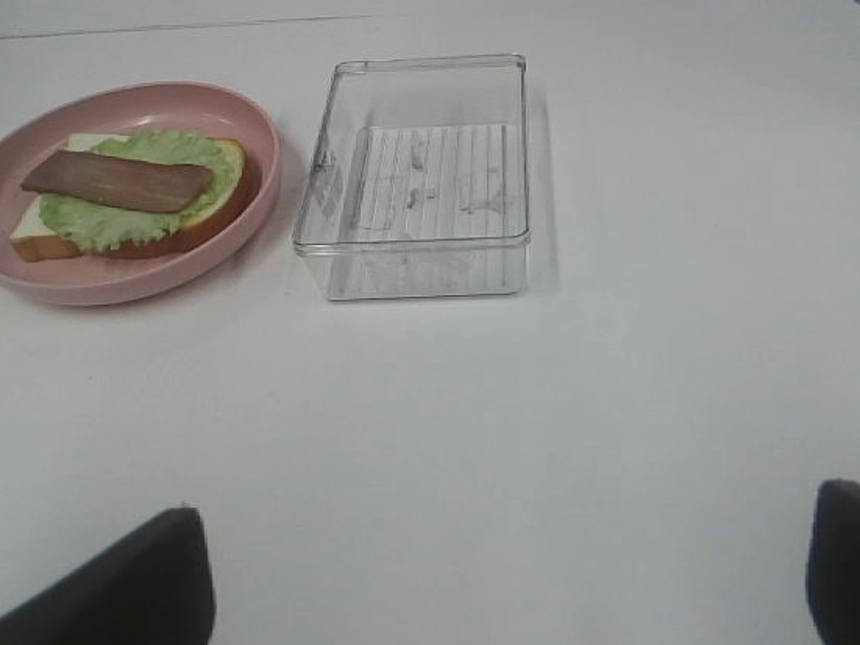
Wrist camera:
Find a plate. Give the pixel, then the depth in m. [255, 194], 0.512 m
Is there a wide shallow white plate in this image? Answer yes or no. No.
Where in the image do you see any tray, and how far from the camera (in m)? [415, 175], 0.533 m
